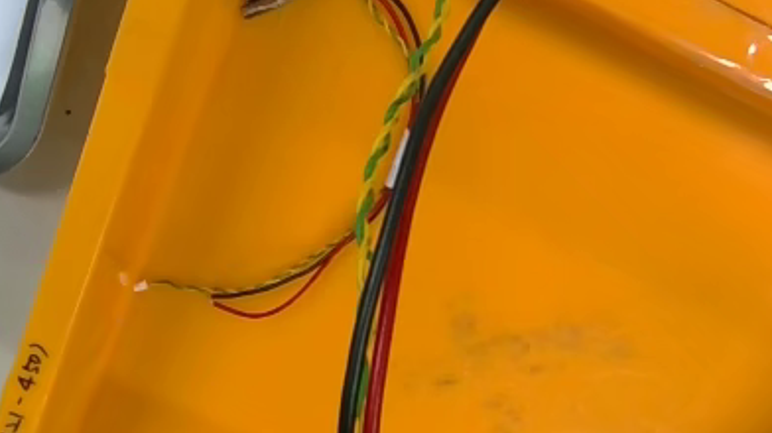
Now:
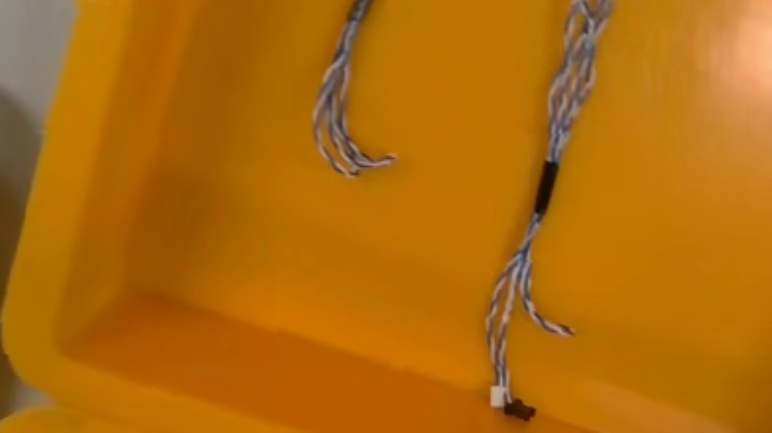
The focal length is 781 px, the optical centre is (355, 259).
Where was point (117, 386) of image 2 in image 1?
out of view
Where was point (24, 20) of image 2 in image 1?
out of view
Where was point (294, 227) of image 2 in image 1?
out of view
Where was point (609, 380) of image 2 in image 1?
out of view
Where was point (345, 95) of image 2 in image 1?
out of view
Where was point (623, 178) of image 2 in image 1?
out of view
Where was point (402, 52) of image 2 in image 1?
out of view
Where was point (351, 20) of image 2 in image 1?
out of view
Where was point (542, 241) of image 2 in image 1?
out of view
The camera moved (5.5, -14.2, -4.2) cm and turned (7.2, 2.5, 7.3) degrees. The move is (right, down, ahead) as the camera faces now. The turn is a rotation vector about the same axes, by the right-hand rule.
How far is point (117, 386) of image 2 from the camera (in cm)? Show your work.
In image 1: out of view, so can't triangulate
Estimated depth: about 25.3 cm
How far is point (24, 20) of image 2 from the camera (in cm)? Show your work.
In image 1: out of view, so can't triangulate
Estimated depth: about 28.5 cm
